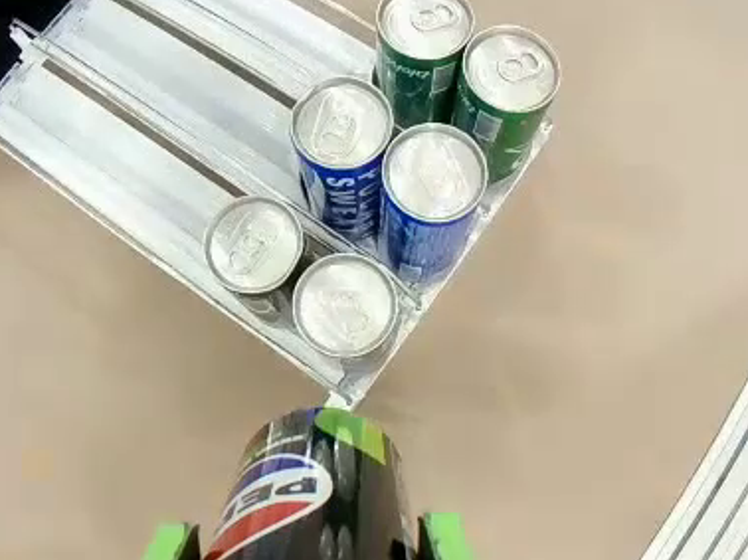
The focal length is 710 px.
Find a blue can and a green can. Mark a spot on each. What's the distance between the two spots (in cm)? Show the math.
Blue can: pixel (343, 123), depth ≈ 34.5 cm
Green can: pixel (511, 70), depth ≈ 34.2 cm
Gap across the image ≈ 9.3 cm
Depth gap = 34.5 - 34.2 = 0.3 cm
Straight-line distance = √(gap across the image² + depth gap²) = √(9.3² + 0.3²) = 9.3 cm
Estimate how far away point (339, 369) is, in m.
0.453
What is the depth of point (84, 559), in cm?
46.3
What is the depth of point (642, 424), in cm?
44.4
